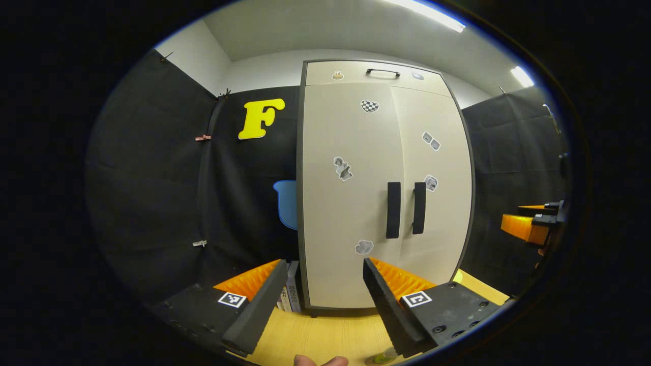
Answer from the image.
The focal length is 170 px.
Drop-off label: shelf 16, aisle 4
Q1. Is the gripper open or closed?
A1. It is open.

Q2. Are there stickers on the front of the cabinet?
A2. Yes, there are.

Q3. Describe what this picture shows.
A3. A fisheye view from a gripper shows a pale cabinet with black handles and several stickers, beside black curtains with a yellow letter F on them.

Q4. How far back from the lens is the cabinet at (350, 203) in cm? Answer in JSON.
A4. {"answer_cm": 39.8}

Q5. Can you see whether the spot at pixel (320, 135) or the spot at pixel (423, 283) is farther from the camera? Answer in JSON.
A5. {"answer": "spot at pixel (320, 135)"}

Q6. Of the spot at pixel (219, 235) and the spot at pixel (308, 277), is the latter farther from the camera? Answer in JSON.
A6. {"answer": false}

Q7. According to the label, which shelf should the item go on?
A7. Shelf 16

